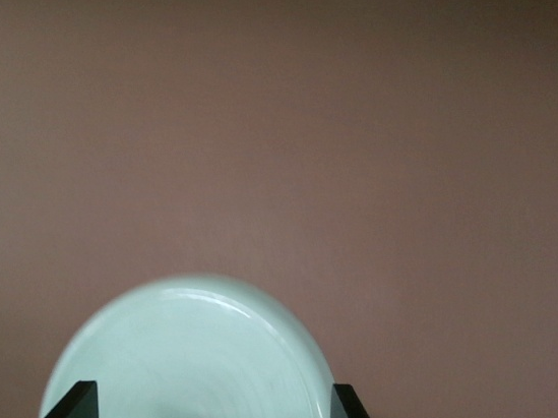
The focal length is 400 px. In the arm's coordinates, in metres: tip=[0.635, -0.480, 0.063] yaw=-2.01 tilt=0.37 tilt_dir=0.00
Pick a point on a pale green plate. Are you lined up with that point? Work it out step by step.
Pale green plate: pixel (214, 380)
Spot straight below the gripper: (236, 379)
Error right in the picture ≈ -0.012 m
Error up in the picture ≈ 0.000 m
Picture right, in the arm's axes = (cos(yaw), sin(yaw)) = (cos(-2.01), sin(-2.01)) = (-0.425, -0.905)
Picture up, in the arm's axes = (-sin(yaw), cos(yaw)) = (0.905, -0.425)
Move = error right × picture right + error up × picture up = -0.012 × (-0.425, -0.905) + 0.000 × (0.905, -0.425) = (0.005, 0.011) m
New position = tip + move = (0.635, -0.480) + (0.005, 0.011) = (0.640, -0.469) m
Length of the move = √(0.005² + 0.011²) = 0.012 m
Lined up (within 0.02 m)? 0.012 < 0.02, so yes
